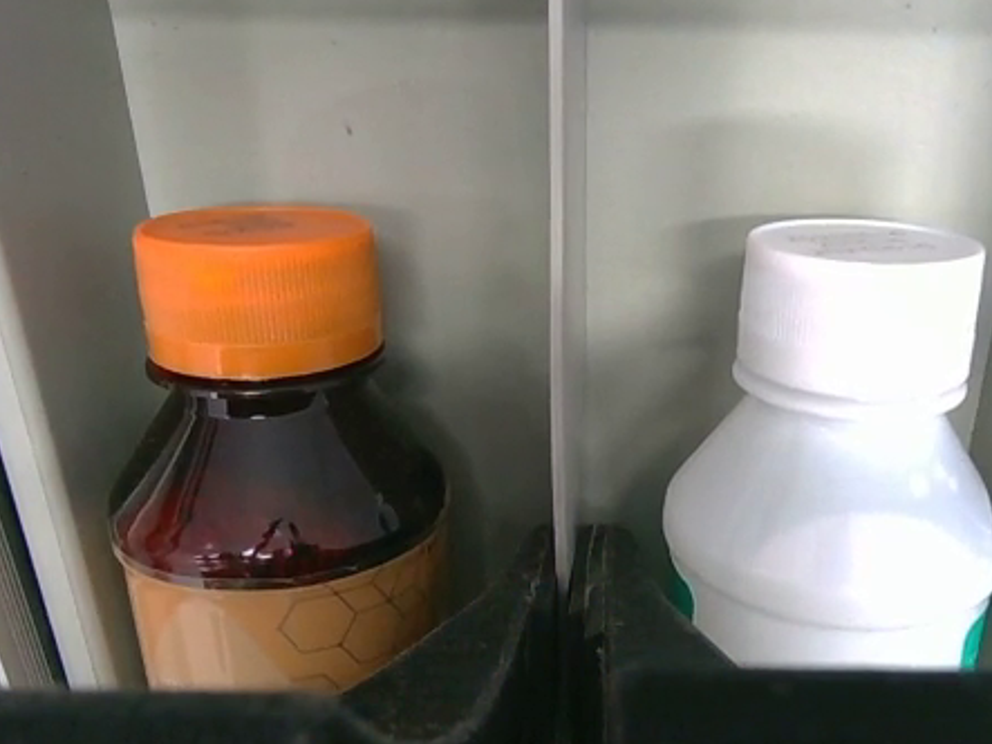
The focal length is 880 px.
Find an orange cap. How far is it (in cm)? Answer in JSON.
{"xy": [254, 290], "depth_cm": 10.0}
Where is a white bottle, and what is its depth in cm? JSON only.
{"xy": [831, 534], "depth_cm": 12.2}
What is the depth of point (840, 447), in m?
0.123
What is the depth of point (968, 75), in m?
0.129
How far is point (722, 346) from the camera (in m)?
0.155
